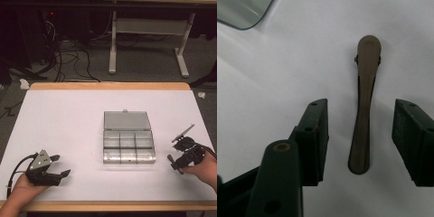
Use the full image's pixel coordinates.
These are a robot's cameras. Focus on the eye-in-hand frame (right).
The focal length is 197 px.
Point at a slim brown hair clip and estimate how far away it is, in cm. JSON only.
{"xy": [363, 101], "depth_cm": 11.5}
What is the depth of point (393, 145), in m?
0.121
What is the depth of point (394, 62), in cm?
11.4
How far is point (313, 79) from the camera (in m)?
0.118
